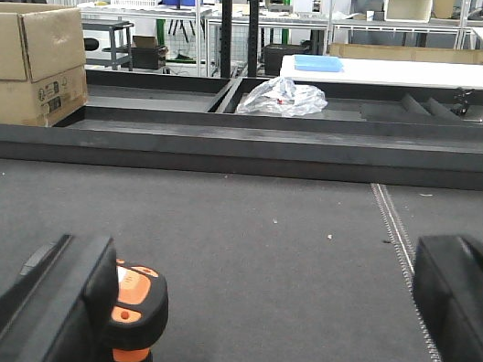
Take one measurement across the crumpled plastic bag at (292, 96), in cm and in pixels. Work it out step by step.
Actual span: about 29.6 cm
Edge pixels: (246, 96), (325, 96)
Span in pixels = 325 - 246 = 79 px
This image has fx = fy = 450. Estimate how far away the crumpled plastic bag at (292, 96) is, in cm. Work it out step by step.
Depth = focal length * actual span / span in pixels = 450 * 29.6 / 79 = 168.6 cm
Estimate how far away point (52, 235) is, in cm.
69.4
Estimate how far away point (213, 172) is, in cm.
92.5
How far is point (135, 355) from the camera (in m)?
0.347
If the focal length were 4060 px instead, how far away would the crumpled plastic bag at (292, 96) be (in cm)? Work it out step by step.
Depth = focal length * actual span / span in pixels = 4060 * 29.6 / 79 = 1521.2 cm
